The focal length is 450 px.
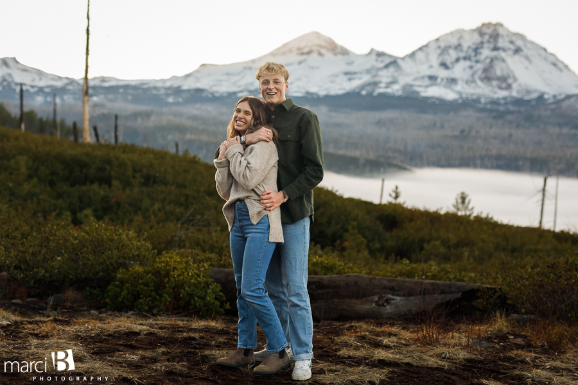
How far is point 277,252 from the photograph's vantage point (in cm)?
414

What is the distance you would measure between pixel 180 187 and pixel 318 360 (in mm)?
13183

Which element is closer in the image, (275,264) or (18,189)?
(275,264)

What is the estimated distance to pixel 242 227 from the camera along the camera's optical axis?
154 inches

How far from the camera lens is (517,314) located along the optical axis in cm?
680

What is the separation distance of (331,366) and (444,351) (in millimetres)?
1491

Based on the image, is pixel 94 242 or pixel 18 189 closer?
pixel 94 242

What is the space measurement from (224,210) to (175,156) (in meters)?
18.6

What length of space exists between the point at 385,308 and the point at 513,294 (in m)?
1.86

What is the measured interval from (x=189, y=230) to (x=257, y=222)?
23.7 ft

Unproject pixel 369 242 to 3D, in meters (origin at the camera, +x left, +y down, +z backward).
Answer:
(-2.90, 1.81, -16.31)

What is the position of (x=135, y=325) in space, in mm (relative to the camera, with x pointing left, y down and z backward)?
(1817, 1581, -5383)

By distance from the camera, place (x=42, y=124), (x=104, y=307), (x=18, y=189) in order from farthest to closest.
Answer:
(x=42, y=124) → (x=18, y=189) → (x=104, y=307)

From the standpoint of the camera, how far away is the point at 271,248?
3.87 meters

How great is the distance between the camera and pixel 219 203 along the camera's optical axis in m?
15.3

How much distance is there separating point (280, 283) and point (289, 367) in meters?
0.79

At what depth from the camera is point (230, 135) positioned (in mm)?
4102

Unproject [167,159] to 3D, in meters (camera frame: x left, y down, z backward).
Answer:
(5.35, -1.45, -19.94)

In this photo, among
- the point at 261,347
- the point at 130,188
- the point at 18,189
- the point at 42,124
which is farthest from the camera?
the point at 42,124

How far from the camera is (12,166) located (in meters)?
14.5

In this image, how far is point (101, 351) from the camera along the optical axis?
4.34m

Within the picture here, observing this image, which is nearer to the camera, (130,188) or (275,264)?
(275,264)

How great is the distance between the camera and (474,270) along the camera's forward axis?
36.3 ft
